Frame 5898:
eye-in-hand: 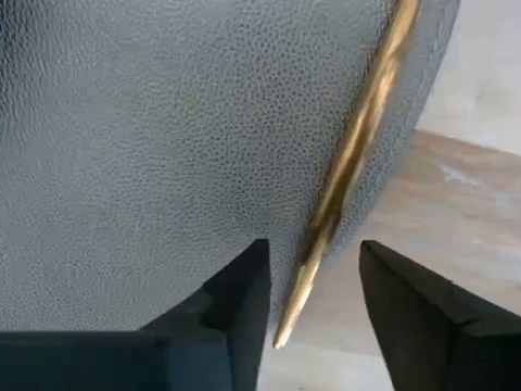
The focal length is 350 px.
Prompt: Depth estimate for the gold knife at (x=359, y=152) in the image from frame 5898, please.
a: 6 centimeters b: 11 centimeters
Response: b

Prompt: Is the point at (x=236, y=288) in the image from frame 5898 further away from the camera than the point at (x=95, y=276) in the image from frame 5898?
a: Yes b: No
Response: b

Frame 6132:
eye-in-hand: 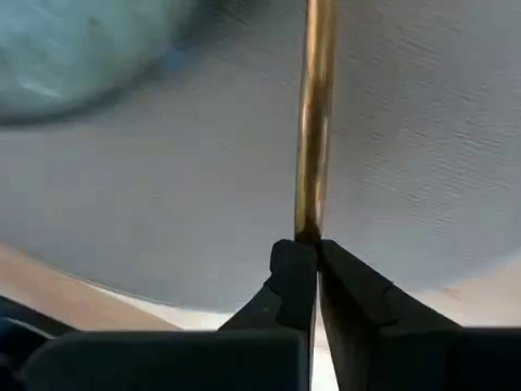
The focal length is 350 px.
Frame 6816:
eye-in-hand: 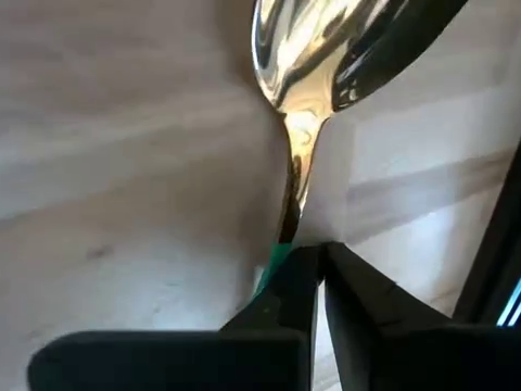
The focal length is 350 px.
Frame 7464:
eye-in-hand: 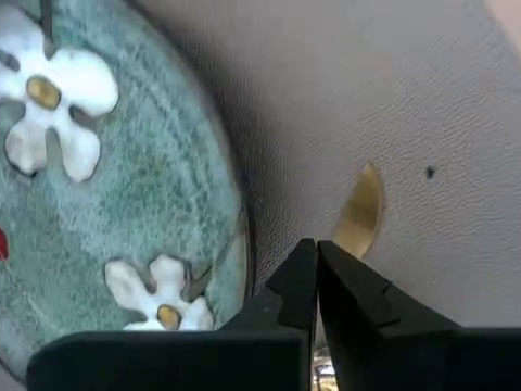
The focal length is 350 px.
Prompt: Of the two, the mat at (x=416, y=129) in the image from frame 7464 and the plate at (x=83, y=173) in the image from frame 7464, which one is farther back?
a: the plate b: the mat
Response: a

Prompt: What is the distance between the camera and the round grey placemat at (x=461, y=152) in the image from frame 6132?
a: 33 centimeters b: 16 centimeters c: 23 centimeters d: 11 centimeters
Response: d

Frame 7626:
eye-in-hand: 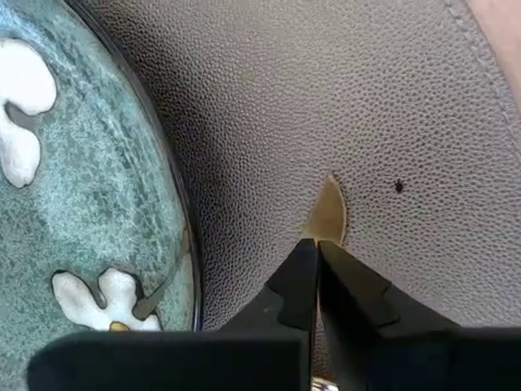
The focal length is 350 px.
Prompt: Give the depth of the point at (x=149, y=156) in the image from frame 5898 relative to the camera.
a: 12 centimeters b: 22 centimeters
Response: a

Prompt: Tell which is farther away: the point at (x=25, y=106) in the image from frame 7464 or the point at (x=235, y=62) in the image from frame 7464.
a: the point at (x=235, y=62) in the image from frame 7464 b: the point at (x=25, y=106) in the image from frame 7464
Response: b

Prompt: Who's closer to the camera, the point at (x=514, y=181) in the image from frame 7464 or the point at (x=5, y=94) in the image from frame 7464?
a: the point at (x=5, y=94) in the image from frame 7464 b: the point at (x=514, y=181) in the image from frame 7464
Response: b

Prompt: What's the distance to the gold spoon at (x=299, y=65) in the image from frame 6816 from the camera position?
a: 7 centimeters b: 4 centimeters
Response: a

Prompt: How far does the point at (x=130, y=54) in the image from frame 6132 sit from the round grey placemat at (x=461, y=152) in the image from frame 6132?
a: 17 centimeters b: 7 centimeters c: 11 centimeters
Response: c

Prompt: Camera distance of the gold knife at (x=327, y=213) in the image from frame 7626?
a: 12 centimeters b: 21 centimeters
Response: a

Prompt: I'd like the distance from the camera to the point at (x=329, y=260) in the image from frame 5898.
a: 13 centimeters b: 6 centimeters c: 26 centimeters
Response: a

